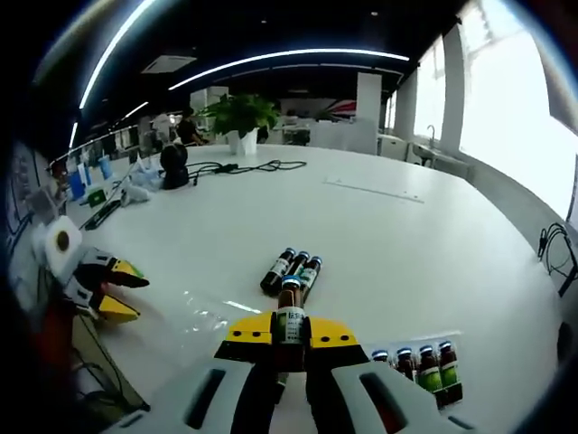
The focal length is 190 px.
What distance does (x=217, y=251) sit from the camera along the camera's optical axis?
0.261 m

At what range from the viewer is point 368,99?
435.3 centimetres

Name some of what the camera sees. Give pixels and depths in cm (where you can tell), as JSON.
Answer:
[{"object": "potted plant", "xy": [242, 116], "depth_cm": 71.8}, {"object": "brown medicine bottle", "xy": [289, 310], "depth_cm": 10.4}, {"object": "clear plastic box", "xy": [417, 369]}]

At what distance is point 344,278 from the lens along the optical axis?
0.735 ft

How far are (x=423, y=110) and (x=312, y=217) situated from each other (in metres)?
3.864

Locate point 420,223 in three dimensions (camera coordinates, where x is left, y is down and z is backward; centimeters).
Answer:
(-25.7, 0.6, -34.0)

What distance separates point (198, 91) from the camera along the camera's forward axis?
4211 mm

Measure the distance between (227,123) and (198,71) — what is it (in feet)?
18.199

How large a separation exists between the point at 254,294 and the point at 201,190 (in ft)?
1.254

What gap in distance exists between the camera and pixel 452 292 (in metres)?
0.185

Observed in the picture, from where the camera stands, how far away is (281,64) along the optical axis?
3982mm

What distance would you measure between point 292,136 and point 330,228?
3868 millimetres

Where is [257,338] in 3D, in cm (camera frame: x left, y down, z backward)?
(1.8, 5.4, -7.4)

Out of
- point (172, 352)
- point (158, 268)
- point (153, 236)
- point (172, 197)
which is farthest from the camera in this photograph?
point (172, 197)

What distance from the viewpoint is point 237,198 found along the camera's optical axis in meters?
0.422

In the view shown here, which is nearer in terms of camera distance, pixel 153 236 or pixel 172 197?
pixel 153 236

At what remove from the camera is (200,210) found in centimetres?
37.3

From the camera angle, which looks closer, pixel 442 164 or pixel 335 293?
pixel 335 293
